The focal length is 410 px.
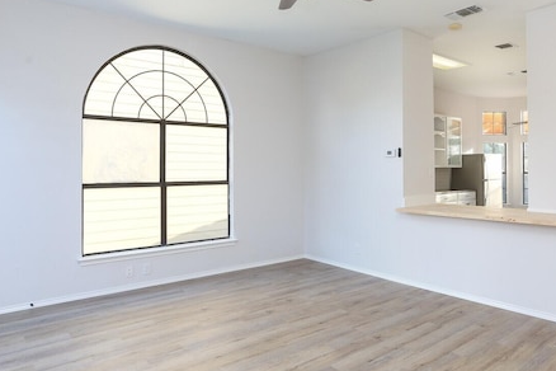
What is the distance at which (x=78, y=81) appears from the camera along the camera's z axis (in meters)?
4.17

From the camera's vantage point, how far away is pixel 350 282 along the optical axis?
4.76 meters

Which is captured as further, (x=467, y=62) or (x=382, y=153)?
(x=467, y=62)

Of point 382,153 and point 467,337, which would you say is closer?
point 467,337

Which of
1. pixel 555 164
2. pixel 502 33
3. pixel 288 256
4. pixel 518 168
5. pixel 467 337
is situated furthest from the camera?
pixel 518 168

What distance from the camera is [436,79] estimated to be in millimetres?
7257

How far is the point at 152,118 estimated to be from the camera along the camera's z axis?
4723 millimetres

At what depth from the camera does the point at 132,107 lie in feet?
15.1

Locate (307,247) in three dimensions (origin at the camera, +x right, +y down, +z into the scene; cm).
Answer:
(45, 90, 603)

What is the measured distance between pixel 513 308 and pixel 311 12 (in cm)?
348

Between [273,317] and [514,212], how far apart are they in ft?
8.59

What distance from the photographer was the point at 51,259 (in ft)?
13.4

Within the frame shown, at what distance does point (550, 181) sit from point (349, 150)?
7.47ft

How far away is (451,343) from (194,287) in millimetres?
2695

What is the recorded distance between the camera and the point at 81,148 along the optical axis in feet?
13.9

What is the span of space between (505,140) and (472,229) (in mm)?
6165

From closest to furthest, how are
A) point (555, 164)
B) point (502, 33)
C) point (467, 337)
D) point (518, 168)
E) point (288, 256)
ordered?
point (467, 337) → point (555, 164) → point (502, 33) → point (288, 256) → point (518, 168)

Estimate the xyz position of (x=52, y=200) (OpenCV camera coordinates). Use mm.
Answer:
(-2207, 140, 4072)

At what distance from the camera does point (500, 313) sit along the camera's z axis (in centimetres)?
369

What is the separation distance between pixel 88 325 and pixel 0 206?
54.5 inches

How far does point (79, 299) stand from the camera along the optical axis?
165 inches

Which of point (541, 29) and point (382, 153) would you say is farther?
point (382, 153)

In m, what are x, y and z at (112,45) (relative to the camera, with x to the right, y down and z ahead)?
(-1.76, -1.50, 4.36)
